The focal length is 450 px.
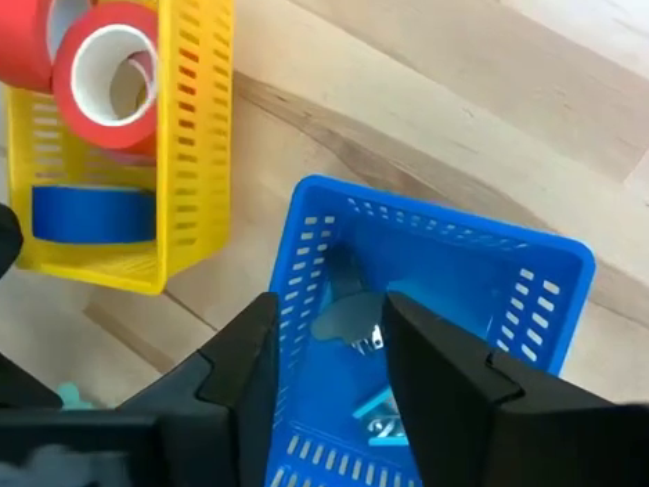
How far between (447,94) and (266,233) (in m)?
0.116

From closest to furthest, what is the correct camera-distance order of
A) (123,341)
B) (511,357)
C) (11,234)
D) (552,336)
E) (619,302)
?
(511,357) < (552,336) < (11,234) < (619,302) < (123,341)

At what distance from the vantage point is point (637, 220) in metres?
0.211

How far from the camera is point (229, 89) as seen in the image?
8.89 inches

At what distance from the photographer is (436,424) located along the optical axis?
3.05 inches

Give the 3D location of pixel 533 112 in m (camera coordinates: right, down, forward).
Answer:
(0.097, -0.061, 0.215)

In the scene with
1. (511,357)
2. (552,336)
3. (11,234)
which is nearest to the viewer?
(511,357)

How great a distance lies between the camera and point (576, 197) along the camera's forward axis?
0.704 ft

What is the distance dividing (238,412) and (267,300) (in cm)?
4.0

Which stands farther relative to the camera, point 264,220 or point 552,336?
point 264,220

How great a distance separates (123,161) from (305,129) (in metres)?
0.096

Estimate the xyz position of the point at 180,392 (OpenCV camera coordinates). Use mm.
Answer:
(-20, 20, 60)

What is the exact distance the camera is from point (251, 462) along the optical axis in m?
0.069

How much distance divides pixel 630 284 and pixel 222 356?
0.211 metres

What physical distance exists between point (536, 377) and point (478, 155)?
0.563ft

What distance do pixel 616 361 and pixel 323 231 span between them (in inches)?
5.91

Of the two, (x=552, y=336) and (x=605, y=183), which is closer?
(x=552, y=336)

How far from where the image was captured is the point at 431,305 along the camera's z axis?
0.231 m

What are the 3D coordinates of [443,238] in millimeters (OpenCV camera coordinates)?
(56, -2, 219)

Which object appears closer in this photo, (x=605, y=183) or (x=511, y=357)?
(x=511, y=357)

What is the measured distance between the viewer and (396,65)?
225 millimetres

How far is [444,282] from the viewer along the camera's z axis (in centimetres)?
22.9

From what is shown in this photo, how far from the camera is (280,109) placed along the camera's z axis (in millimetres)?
239
